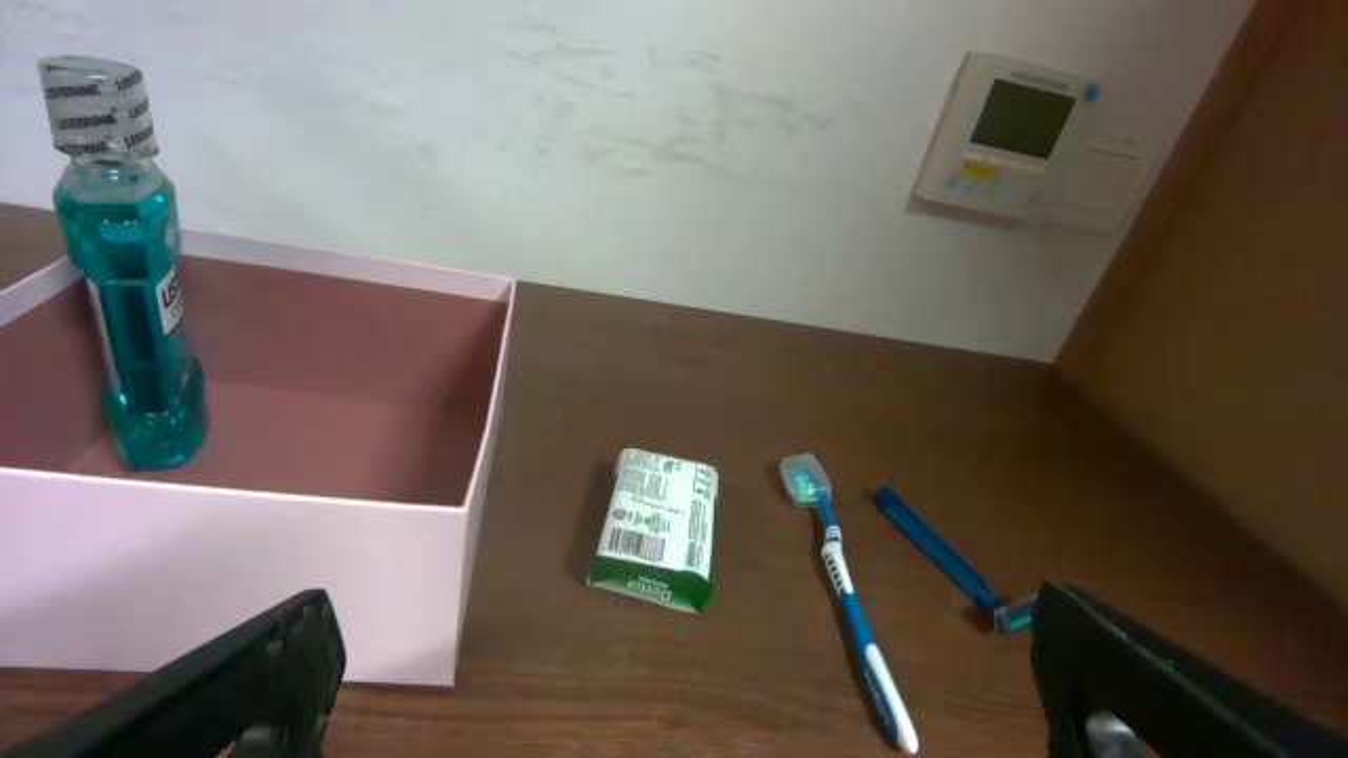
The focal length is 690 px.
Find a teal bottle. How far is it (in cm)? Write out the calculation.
Location: (114, 190)
Endpoints: (80, 59), (180, 464)
Size in pixels = sqrt((180 - 80)^2 + (464 - 59)^2) = 417 px
Real size: about 17.9 cm
Depth = focal length * real size / size in pixels = 690 * 17.9 / 417 = 29.6 cm
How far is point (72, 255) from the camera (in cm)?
27.4
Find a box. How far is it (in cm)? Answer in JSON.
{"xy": [95, 537], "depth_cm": 20.6}
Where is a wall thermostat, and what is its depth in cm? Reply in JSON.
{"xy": [1018, 125], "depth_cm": 58.5}
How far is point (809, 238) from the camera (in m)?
0.63
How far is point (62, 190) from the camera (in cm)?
26.4
